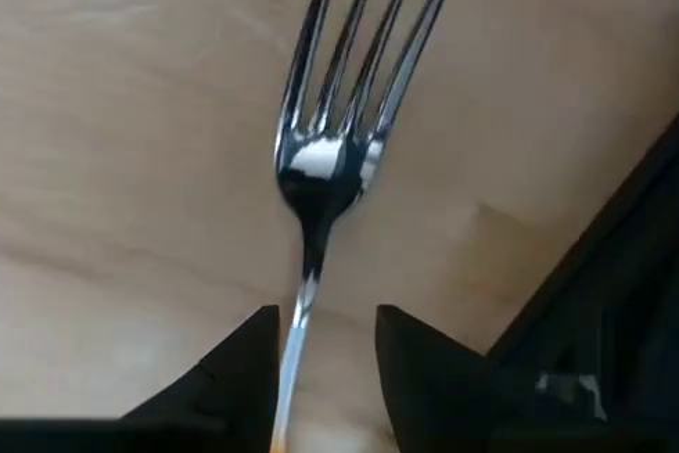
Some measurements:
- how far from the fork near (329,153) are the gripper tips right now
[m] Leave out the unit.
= 0.040
